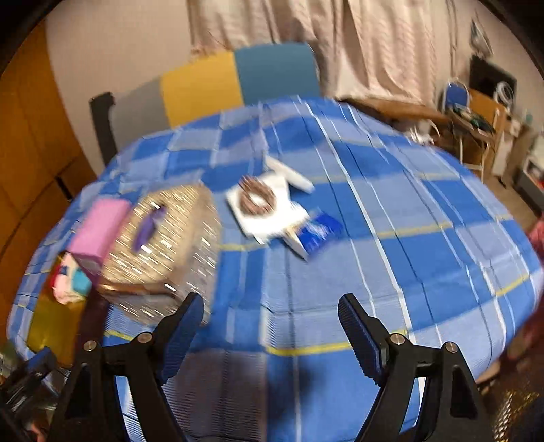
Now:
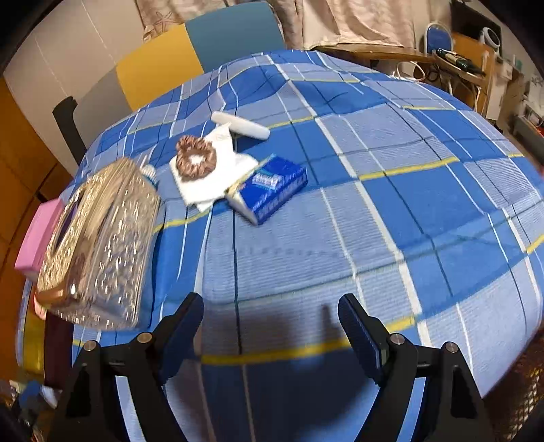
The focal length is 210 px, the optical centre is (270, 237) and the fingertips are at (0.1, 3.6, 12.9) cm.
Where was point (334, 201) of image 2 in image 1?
[359, 250]
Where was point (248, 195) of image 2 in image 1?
[303, 240]
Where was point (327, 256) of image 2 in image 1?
[353, 286]
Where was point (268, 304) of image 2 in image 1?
[314, 315]
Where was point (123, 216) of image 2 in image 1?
[204, 235]
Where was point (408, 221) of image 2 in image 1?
[407, 269]
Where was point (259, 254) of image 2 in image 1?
[307, 281]
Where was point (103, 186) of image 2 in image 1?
[188, 205]
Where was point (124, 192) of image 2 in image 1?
[202, 214]
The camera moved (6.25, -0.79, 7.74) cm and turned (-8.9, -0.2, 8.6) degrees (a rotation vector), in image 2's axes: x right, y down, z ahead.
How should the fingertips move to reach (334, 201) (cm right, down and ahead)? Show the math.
Match in image 1: (359, 250)
Lens distortion: too large to triangulate
Estimated depth ≈ 19.8 cm
Right of the camera ≈ 6.3 cm
Down from the camera ≈ -3.5 cm
Offset = (right, down, depth) - fingertips = (6.3, -3.5, 19.8) - (0.1, 3.6, 12.9) = (6.2, -7.1, 6.9) cm
Is that point where the fingertips would close? no
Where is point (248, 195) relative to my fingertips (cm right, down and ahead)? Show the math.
Match in image 1: (303, 240)
Lens distortion: small
Without the rotation = (303, 240) rotated by (8.9, 0.2, -8.6) degrees = (302, 202)
Disparity in x = 302 - 248 = 54 px
Pixels from centre = 302 - 270 = 32 px
Depth = (focal length × move right - pixels from centre × move ahead) / disparity = (210 × 6.25 - 32 × 7.74) / 54 = (1312.5 - 247.68) / 54 = 1064.82 / 54 = 19.7 cm
Right of the camera ≈ -2.2 cm
Down from the camera ≈ -4.0 cm
Offset = (right, down, depth) - fingertips = (-2.2, -4.0, 19.7) - (0.1, 3.6, 12.9) = (-2.3, -7.6, 6.8) cm
Is that point where the fingertips would close? no
